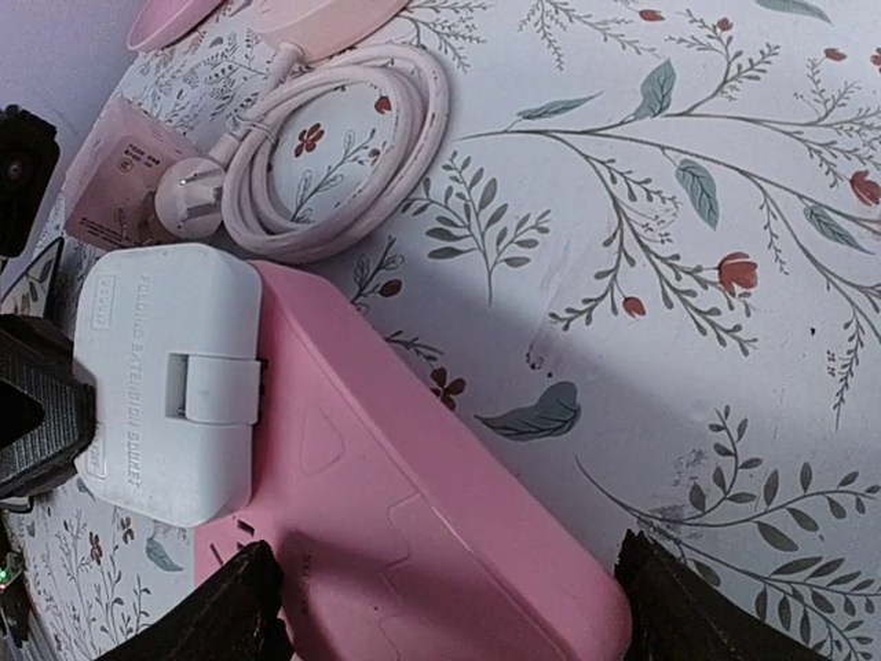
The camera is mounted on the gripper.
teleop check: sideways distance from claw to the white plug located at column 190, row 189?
Left: 0.109 metres
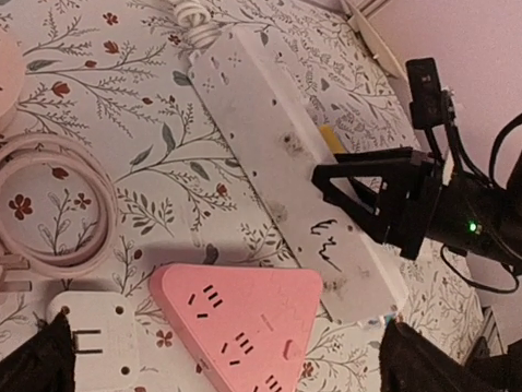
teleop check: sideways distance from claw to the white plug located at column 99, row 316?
Left: 0.080 metres
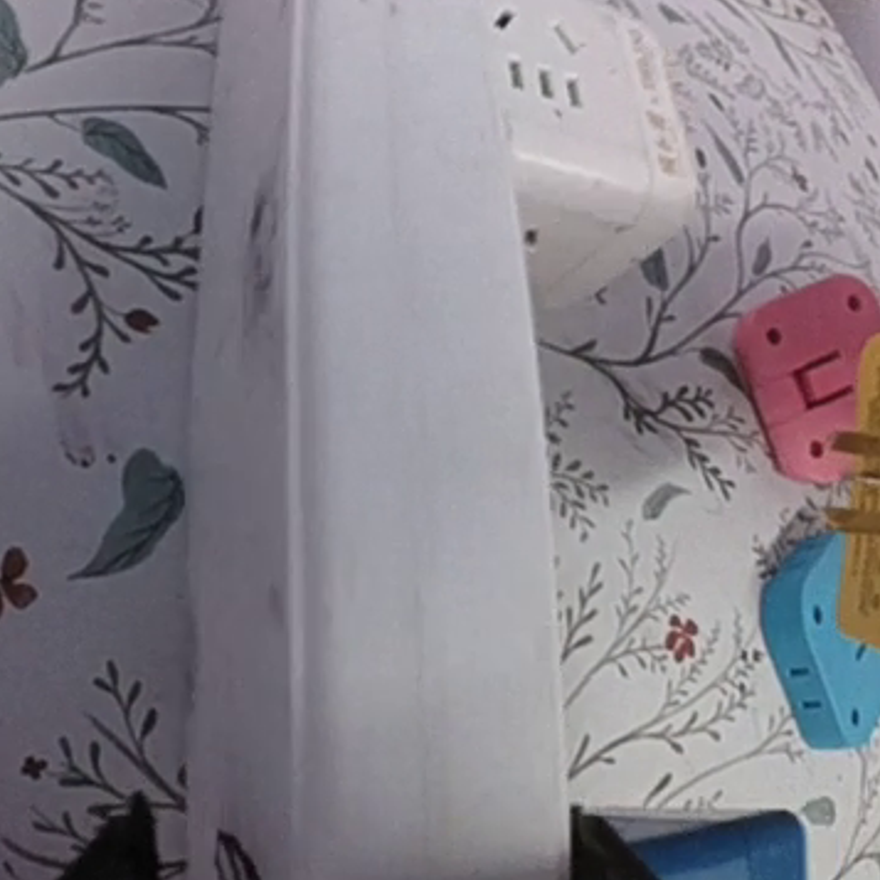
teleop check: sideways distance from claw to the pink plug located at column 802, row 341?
Right: 0.148 metres
